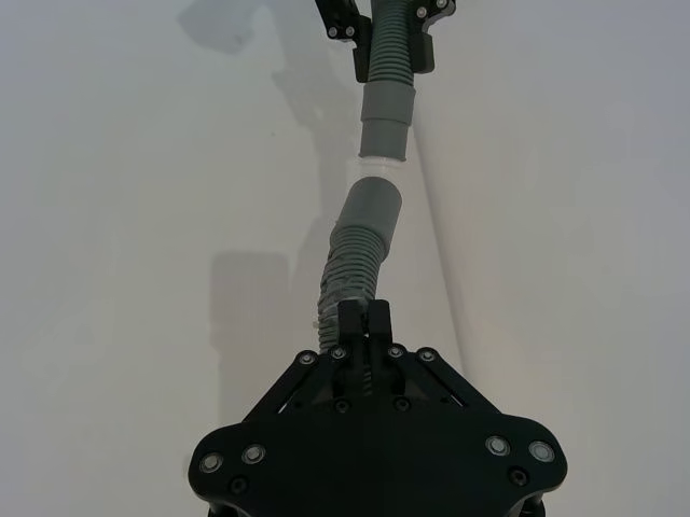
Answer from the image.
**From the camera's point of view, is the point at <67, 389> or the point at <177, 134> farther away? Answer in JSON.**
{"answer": "point at <177, 134>"}

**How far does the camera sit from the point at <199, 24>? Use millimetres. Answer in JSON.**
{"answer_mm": 360}

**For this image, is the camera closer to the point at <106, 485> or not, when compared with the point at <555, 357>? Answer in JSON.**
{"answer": true}

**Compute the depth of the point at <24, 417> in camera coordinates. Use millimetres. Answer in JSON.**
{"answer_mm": 212}

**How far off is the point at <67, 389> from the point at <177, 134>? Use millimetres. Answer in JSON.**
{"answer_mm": 182}

